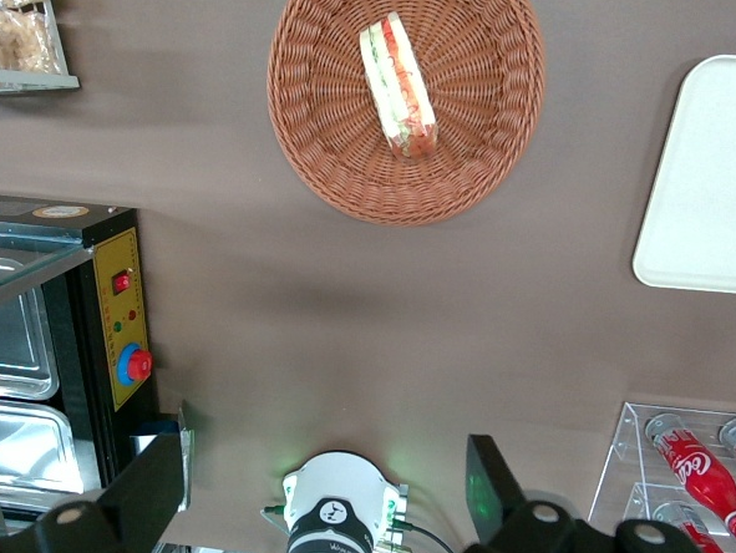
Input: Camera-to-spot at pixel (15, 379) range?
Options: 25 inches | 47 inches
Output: 25 inches
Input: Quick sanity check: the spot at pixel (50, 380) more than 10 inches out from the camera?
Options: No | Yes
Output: Yes
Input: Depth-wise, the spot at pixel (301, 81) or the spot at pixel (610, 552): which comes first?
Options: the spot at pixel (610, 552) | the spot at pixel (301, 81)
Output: the spot at pixel (610, 552)
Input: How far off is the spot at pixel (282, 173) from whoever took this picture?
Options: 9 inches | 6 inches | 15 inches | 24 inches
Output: 24 inches
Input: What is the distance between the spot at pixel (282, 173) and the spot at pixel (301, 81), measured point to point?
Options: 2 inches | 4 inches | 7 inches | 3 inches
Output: 4 inches
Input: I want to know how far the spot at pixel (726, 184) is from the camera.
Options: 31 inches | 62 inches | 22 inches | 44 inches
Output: 22 inches
